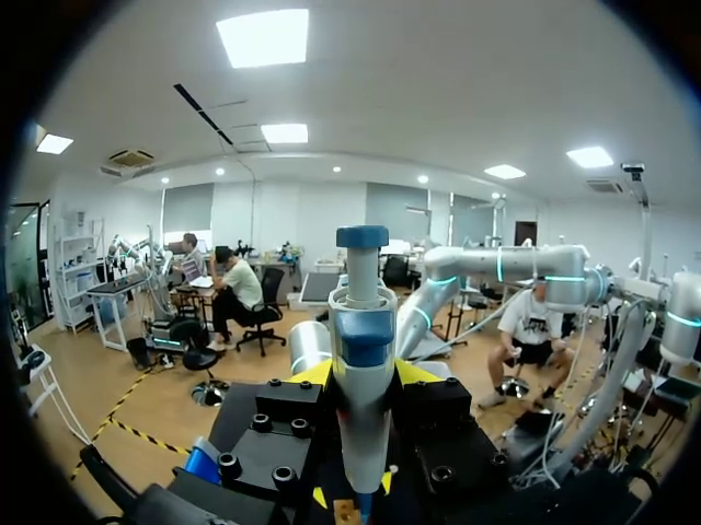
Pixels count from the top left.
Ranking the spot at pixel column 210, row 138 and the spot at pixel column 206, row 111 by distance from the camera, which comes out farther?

The spot at pixel column 210, row 138

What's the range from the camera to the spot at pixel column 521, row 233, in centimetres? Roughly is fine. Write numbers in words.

Five hundred sixty-six centimetres

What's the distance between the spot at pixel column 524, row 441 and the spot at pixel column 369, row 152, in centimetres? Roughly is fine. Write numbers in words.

Four hundred one centimetres

